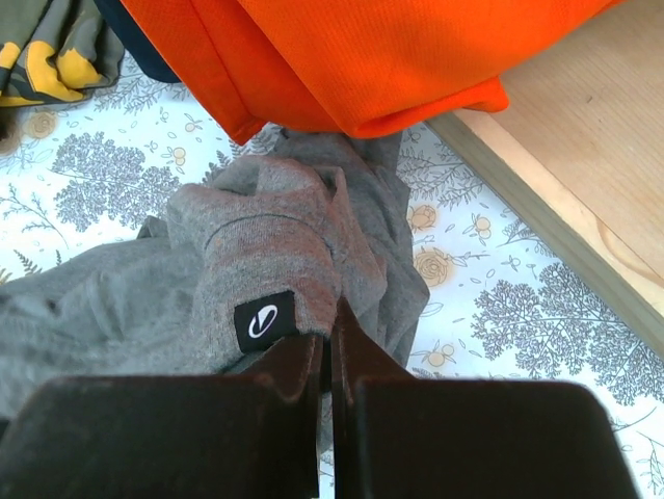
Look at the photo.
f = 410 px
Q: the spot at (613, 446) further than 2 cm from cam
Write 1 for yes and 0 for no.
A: 1
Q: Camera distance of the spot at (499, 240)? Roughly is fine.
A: 30 cm
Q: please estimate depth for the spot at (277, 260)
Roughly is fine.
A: 13 cm
